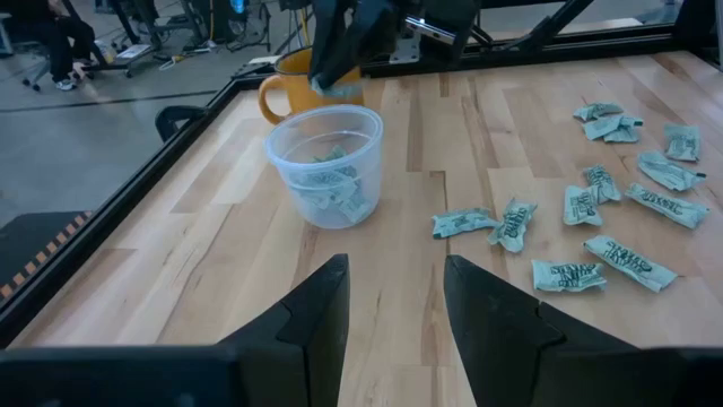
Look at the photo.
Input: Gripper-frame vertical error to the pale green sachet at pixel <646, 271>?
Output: Estimate: 7.8 centimeters down.
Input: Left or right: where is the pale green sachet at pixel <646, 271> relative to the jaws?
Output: I'd say right.
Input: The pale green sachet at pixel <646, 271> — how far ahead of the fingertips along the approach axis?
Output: Something like 13.4 centimeters.
